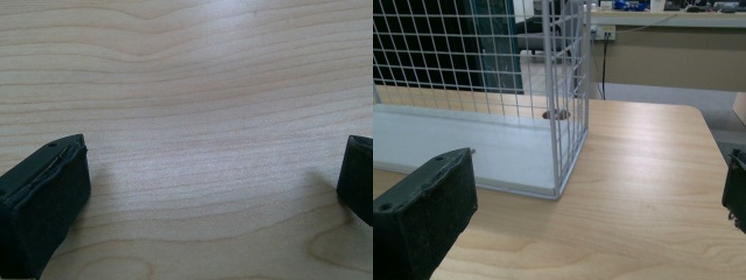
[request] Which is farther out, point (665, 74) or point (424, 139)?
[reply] point (665, 74)
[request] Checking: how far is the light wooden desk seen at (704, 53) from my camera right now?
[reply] 142.1 cm
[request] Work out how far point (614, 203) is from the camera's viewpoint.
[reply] 25.2 cm
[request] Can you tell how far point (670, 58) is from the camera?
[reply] 147.8 cm
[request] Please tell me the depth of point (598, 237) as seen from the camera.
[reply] 21.9 cm
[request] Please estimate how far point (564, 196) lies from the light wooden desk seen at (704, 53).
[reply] 154.2 cm
